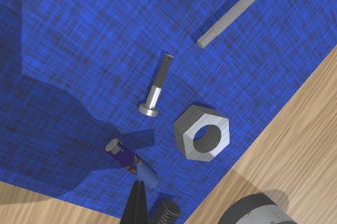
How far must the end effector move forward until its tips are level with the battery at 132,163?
15 mm
